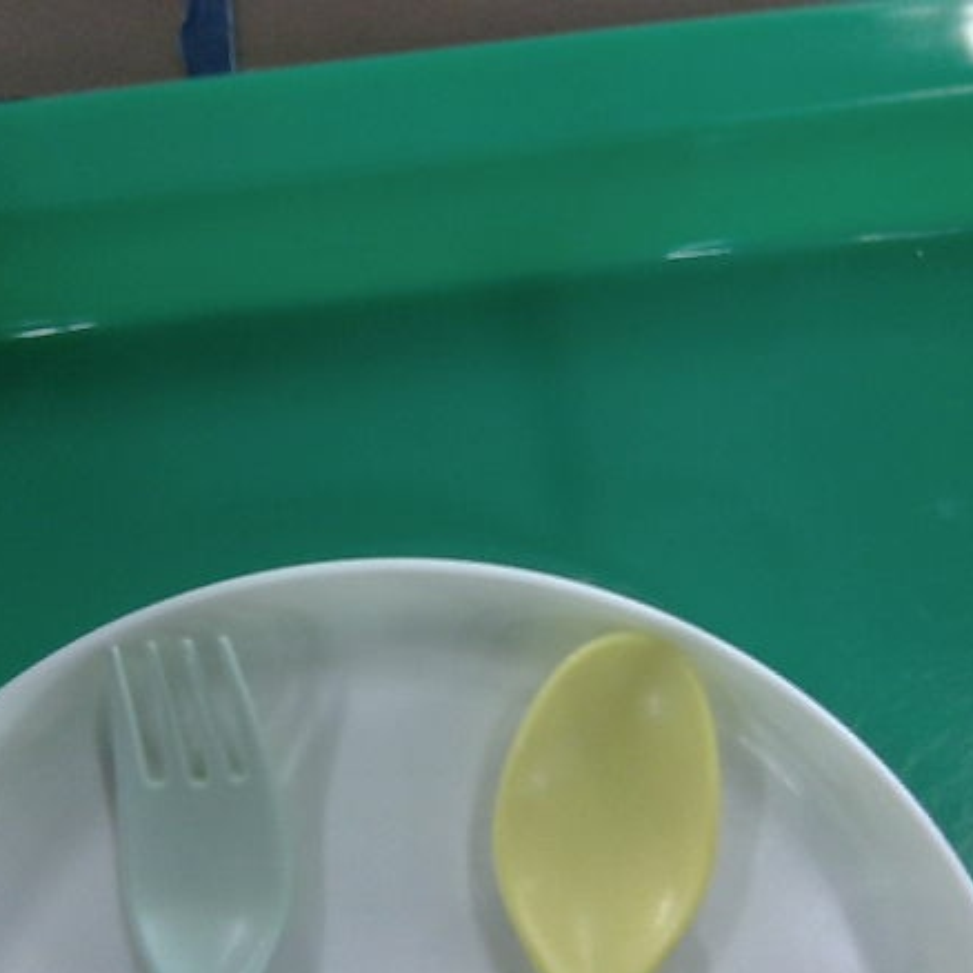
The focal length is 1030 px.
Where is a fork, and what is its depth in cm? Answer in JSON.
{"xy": [201, 838], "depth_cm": 15.6}
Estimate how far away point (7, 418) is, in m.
0.17
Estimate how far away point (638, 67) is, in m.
0.13
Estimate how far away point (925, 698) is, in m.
0.17
